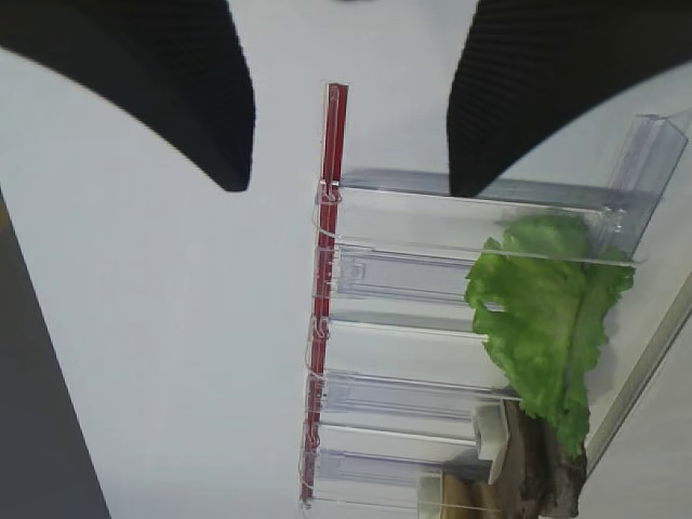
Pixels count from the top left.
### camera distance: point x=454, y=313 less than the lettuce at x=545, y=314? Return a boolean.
false

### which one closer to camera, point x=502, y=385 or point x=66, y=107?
Checking point x=502, y=385 against point x=66, y=107, the one with less depth is point x=66, y=107.

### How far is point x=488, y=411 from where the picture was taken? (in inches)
Seen from the camera, point x=488, y=411 lies at a depth of 15.5 in.

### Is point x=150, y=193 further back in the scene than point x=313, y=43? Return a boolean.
true

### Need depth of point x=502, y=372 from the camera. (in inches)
Along the camera's viewing axis, point x=502, y=372 is 15.1 in out.

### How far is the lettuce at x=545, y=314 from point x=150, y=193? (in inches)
The real-world distance between the lettuce at x=545, y=314 and point x=150, y=193 is approximately 9.5 in.

